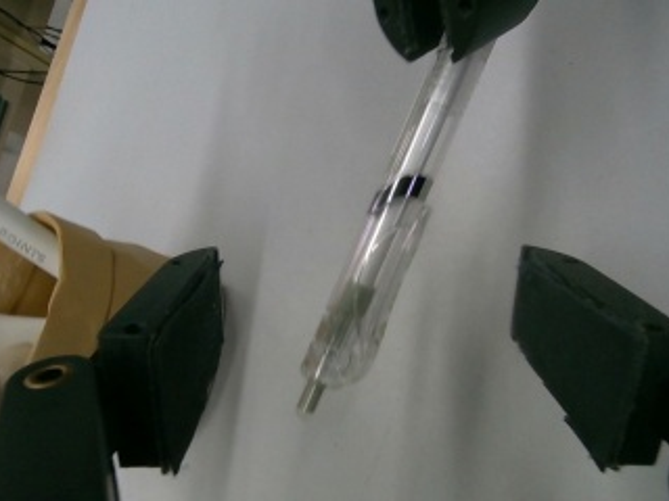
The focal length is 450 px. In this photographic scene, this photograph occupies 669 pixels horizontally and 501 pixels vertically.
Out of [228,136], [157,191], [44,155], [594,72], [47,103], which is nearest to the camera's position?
[594,72]

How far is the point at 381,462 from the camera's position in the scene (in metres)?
0.148

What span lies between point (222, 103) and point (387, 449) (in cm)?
19.9

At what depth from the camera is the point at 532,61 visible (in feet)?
0.528

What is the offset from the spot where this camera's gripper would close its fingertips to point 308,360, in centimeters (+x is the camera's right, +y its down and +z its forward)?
(-1.4, 2.0, -0.2)

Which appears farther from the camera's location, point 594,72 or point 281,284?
point 281,284

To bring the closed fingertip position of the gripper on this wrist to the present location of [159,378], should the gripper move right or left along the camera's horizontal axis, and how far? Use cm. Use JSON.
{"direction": "left", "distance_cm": 3.3}

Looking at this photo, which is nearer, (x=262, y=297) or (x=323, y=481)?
(x=323, y=481)

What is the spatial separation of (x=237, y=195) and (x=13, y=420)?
0.577ft

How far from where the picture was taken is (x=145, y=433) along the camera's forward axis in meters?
0.067

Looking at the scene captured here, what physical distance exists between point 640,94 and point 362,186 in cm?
9.6

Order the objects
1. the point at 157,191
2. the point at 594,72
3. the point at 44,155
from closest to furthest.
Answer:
1. the point at 594,72
2. the point at 157,191
3. the point at 44,155

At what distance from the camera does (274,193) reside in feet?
0.689

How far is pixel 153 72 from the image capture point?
0.306 meters

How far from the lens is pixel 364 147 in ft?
0.623

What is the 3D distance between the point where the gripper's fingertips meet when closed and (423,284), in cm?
5.2

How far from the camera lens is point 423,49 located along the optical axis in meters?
0.105

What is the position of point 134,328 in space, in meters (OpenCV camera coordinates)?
(-0.030, 0.012, 0.068)

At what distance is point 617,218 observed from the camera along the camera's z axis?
0.133 metres

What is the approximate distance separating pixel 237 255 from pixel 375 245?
0.120 metres

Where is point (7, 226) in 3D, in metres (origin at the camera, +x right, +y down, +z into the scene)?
(-0.113, -0.008, 0.151)

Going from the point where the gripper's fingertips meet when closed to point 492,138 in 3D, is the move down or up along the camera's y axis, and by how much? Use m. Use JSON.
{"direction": "up", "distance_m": 0.046}

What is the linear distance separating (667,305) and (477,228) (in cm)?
5.6

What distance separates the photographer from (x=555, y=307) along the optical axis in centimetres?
8.3

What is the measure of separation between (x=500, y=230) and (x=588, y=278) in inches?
2.75

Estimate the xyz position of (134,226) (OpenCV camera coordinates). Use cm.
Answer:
(-11.8, -1.4, 26.4)

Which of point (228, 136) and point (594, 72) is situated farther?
point (228, 136)
